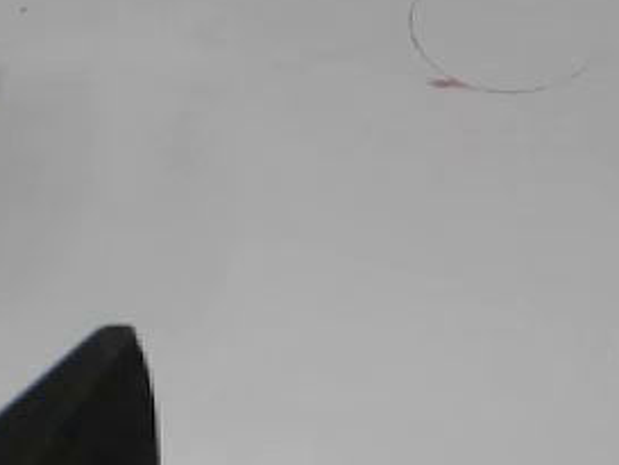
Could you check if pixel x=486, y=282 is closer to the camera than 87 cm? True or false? true
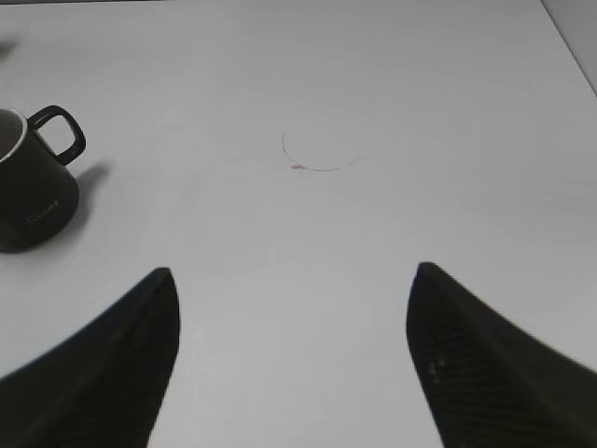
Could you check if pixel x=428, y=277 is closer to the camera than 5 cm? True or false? false
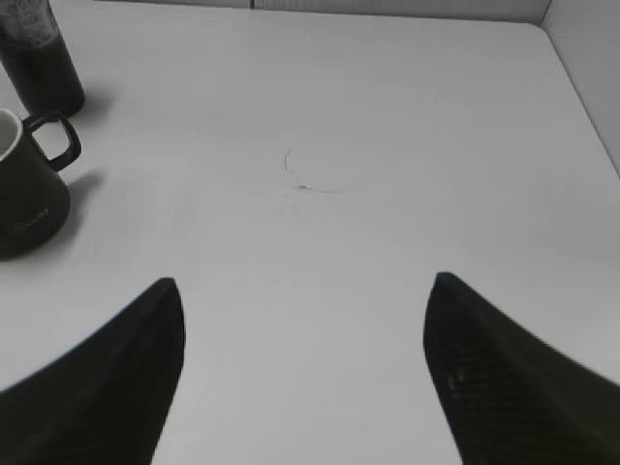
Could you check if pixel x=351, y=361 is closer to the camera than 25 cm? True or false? false
